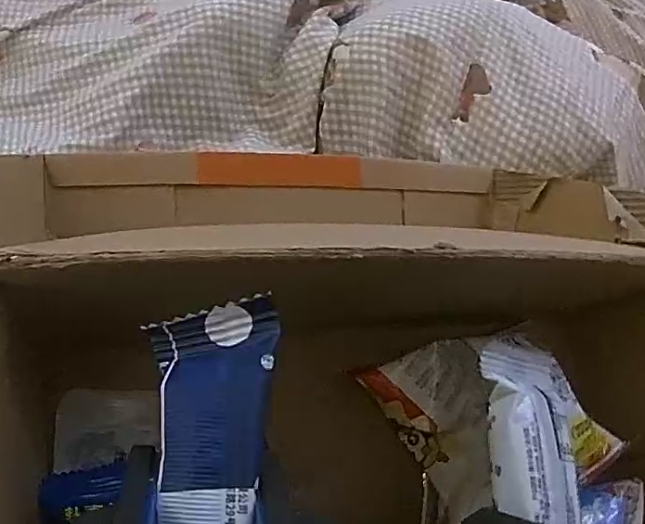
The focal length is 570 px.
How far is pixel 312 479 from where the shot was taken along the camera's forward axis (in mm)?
225

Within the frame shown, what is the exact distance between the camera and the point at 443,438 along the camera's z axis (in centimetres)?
22.5

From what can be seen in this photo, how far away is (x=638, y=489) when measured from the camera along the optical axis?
0.741 ft

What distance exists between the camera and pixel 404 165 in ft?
1.173

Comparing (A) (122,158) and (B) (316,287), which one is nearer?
(B) (316,287)

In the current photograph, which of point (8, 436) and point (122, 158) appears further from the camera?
point (122, 158)

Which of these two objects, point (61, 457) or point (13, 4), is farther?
point (13, 4)

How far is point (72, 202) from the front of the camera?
0.283m

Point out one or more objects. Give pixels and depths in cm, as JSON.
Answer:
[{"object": "rumpled checked quilt", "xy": [196, 6], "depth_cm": 41.5}]

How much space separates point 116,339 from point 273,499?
131 millimetres

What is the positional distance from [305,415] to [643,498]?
182mm

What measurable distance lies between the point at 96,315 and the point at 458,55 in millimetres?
345

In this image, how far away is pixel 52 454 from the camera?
7.38 inches

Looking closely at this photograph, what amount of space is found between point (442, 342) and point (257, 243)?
0.120m

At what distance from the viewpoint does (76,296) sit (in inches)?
5.77

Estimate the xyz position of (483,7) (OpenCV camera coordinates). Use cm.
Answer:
(13.8, -20.6, 42.2)

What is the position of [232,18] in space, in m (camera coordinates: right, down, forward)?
(-0.062, -0.190, 0.412)

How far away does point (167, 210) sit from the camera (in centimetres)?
30.1
